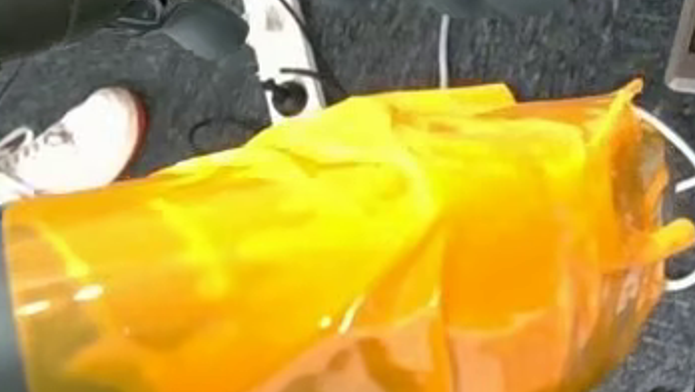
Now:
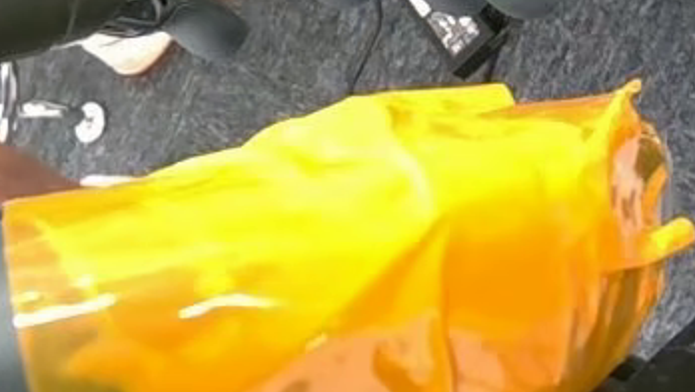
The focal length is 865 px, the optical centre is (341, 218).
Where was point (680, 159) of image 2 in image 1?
hidden
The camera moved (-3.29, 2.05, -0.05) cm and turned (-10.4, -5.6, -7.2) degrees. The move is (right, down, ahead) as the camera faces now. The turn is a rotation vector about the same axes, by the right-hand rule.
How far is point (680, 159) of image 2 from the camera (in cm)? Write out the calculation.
In image 1: hidden, so can't triangulate
Depth ≈ 68.7 cm
